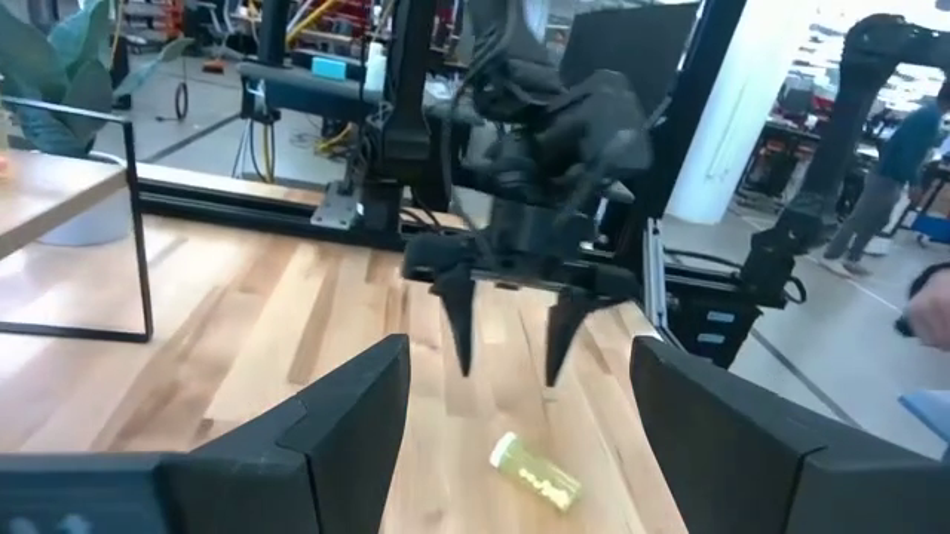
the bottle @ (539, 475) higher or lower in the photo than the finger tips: Lower
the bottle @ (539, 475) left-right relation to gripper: Right
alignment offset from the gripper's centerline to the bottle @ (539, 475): 3 centimetres right / 20 centimetres down
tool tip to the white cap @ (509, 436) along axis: 21 centimetres
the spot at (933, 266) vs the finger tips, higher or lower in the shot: Higher
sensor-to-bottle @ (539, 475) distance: 35 centimetres
